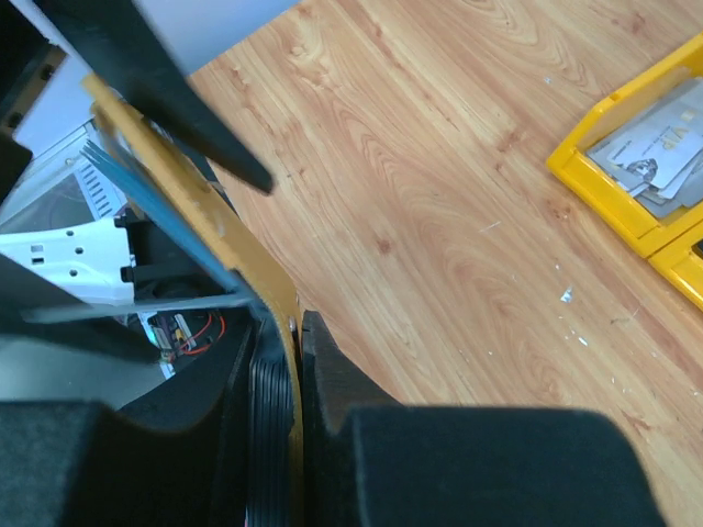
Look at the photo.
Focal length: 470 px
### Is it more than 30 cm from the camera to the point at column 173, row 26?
yes

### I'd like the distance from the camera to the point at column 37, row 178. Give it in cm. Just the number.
59.0

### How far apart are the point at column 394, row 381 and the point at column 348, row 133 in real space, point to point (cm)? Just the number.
27.5

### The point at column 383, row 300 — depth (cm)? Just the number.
47.5

